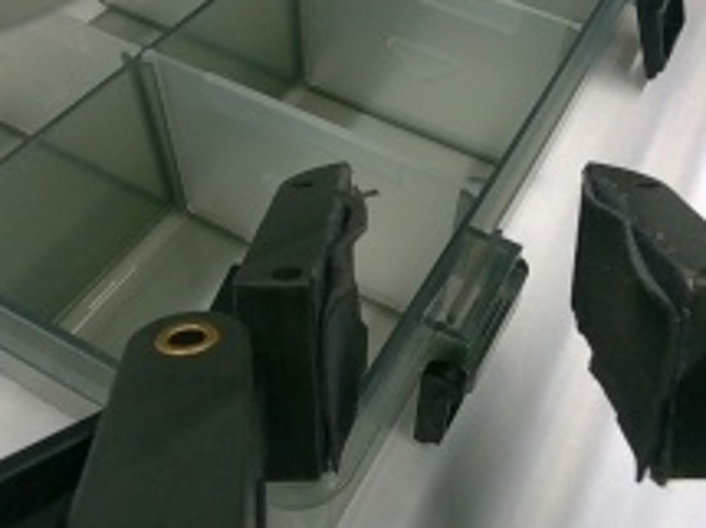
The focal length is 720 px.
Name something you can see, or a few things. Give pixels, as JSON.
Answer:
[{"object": "clear compartment box", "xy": [215, 106]}]

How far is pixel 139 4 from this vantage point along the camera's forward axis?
19.2 centimetres

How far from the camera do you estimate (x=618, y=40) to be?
200mm

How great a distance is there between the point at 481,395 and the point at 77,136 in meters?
0.083

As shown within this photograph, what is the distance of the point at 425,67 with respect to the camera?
0.154 meters

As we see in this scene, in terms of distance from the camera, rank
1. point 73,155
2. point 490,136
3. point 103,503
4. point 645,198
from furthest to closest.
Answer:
point 490,136, point 73,155, point 645,198, point 103,503

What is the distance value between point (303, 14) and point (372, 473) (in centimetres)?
10.0

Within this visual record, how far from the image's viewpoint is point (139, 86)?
0.128m

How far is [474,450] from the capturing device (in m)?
0.124

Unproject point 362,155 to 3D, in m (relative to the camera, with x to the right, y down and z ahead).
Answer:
(0.002, -0.017, 0.112)

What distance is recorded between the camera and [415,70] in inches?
6.12

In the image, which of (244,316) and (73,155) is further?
(73,155)

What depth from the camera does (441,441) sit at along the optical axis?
0.411 ft

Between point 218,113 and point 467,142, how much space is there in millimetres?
64

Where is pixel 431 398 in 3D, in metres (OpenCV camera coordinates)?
(0.012, 0.020, 0.107)

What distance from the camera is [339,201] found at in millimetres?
80

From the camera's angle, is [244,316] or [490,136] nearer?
[244,316]

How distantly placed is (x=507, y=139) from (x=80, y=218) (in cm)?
8.9
